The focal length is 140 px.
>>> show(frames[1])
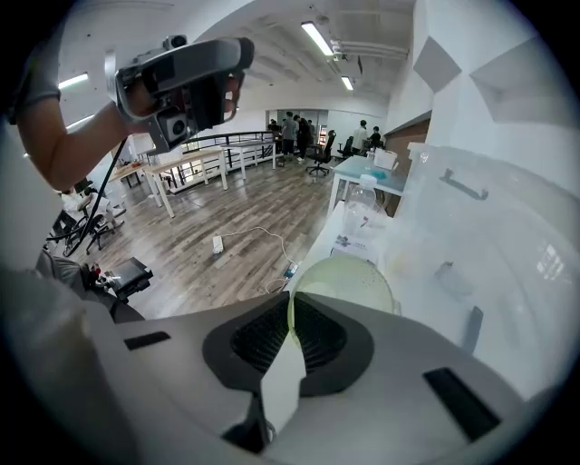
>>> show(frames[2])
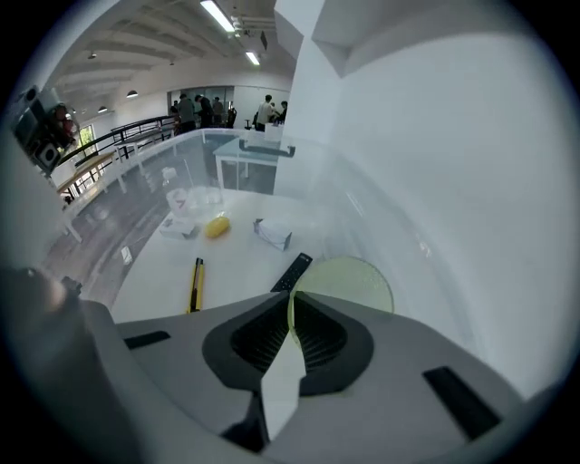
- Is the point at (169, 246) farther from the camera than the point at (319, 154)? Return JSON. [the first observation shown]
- {"value": false}
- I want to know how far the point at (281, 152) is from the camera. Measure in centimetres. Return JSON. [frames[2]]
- {"value_cm": 38}
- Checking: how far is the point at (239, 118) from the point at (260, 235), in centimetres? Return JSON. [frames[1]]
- {"value_cm": 621}
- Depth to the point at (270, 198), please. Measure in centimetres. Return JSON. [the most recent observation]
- {"value_cm": 57}
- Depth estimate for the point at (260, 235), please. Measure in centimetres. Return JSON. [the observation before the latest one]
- {"value_cm": 155}
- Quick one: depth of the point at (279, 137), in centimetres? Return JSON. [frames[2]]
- {"value_cm": 35}
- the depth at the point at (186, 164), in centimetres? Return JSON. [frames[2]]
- {"value_cm": 31}
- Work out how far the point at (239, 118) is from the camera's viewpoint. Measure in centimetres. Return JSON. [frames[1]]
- {"value_cm": 486}
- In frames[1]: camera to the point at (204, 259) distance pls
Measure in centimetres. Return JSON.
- {"value_cm": 122}
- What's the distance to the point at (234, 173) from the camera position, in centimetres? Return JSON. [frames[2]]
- {"value_cm": 43}
